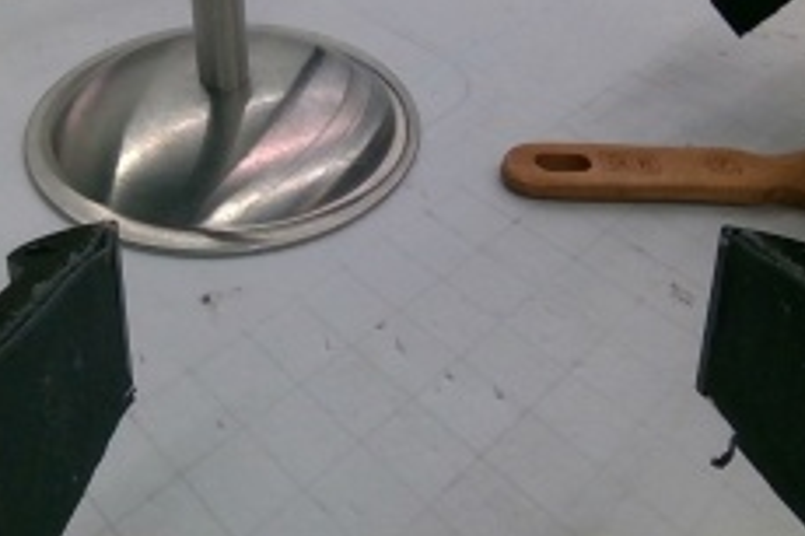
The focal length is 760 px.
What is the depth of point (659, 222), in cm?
26.0
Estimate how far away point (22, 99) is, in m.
0.303
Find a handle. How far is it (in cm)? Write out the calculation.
Location: (554, 169)
Opposite edges: (502, 168), (781, 178)
Size in pixels = √((781 - 502)² + (178 - 168)²) = 279 px
Physical size ≈ 9.8 cm
Distance from the camera = focal length · physical size / size in pixels = 760 · 9.8 / 279 = 26.7 cm
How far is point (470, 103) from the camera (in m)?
0.310
